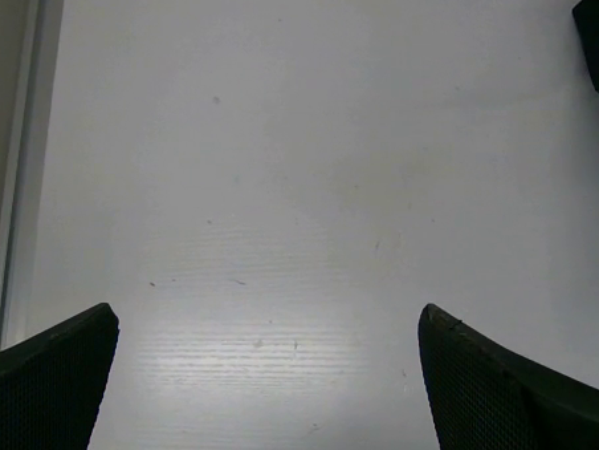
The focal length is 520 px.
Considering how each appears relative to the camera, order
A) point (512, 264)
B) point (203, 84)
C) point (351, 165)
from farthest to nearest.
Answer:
point (203, 84) → point (351, 165) → point (512, 264)

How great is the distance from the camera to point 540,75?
1.551ft

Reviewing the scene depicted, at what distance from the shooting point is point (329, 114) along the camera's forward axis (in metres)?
0.47

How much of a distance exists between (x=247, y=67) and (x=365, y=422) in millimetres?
326

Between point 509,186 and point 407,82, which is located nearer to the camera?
point 509,186

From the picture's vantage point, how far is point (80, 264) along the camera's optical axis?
431 millimetres

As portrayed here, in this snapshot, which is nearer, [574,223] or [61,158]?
[574,223]

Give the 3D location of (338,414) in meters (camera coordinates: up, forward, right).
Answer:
(-0.142, 0.384, 0.029)

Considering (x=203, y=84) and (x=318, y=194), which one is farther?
(x=203, y=84)

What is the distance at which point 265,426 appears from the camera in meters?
0.38

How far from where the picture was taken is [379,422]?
15.02 inches

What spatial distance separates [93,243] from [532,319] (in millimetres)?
361

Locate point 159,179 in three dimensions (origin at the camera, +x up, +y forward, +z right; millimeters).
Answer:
(39, 454, -122)

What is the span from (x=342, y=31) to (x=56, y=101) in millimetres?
275

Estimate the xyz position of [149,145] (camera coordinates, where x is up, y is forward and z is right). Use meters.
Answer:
(0.071, 0.465, -0.134)

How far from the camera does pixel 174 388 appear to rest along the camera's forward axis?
39.4 centimetres

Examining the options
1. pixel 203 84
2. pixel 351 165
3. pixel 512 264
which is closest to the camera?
pixel 512 264

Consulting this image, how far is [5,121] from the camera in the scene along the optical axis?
50.0 centimetres

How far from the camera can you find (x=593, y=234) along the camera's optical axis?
423 millimetres

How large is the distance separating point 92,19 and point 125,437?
0.39m

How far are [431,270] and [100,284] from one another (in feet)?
0.89

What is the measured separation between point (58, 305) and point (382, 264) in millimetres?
267

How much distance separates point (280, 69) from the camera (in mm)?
485
